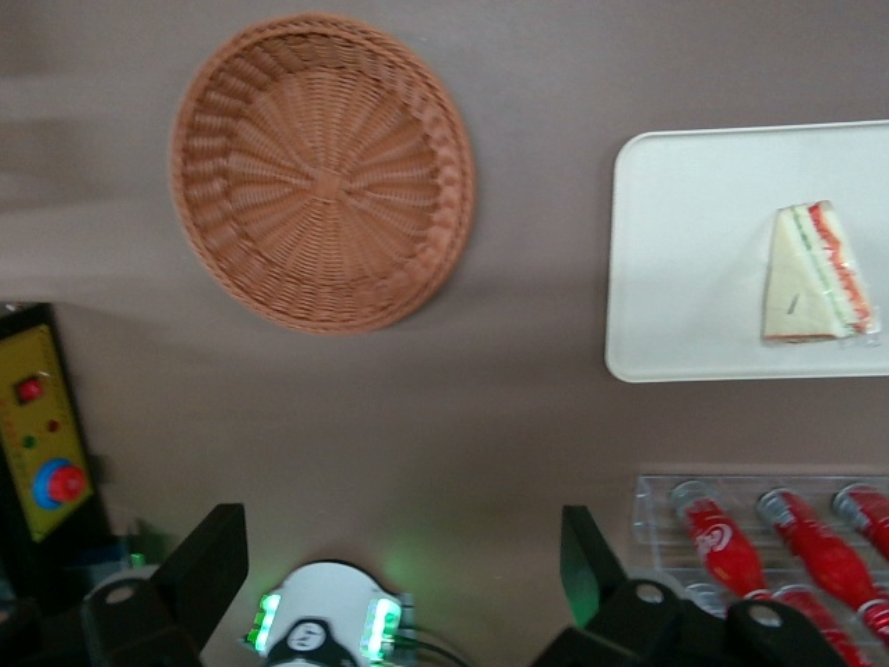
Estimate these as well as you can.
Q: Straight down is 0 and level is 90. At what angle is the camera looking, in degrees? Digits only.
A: 19
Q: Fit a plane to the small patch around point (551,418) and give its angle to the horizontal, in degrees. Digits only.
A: 0
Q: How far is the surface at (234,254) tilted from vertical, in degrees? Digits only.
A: 37
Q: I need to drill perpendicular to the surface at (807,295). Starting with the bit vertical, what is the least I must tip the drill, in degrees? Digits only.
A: 83
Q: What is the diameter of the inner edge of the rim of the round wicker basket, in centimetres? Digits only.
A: 27.6
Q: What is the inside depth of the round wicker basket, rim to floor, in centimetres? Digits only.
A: 4.6
